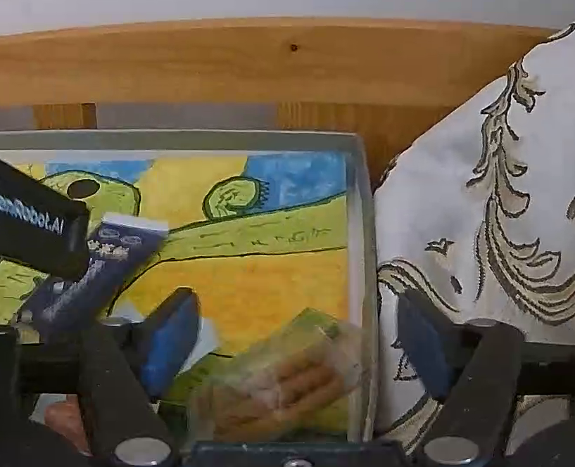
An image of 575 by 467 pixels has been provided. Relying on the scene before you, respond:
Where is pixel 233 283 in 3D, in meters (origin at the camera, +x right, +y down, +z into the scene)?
(-0.027, 0.025, 0.265)

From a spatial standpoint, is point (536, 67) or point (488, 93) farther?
point (488, 93)

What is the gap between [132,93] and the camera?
34.9 centimetres

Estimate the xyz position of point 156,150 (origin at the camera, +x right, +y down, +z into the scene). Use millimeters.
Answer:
(-92, -57, 359)

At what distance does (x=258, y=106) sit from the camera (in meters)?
0.341

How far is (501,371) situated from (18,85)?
1.285ft

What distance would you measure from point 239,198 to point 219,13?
16.1 centimetres

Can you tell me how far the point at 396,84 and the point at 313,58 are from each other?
5.6cm

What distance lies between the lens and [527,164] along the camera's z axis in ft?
0.668

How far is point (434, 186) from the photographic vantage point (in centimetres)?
24.1

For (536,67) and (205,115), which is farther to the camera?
(205,115)

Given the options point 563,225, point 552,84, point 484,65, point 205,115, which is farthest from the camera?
point 205,115

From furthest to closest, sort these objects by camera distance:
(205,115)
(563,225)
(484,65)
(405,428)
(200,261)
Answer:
(205,115)
(484,65)
(200,261)
(563,225)
(405,428)

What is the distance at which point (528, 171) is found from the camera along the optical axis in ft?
0.657

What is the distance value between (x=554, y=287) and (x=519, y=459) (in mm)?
127

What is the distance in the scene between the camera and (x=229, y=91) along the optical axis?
13.35 inches

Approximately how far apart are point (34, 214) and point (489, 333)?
9.8 cm

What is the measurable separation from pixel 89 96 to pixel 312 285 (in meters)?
0.220

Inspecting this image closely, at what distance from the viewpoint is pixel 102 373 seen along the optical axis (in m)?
0.078

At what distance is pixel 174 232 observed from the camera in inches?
11.89

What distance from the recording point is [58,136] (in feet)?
1.191

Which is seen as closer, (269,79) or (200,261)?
(200,261)

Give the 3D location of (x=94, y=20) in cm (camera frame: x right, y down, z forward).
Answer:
(-16.4, -17.5, 39.6)
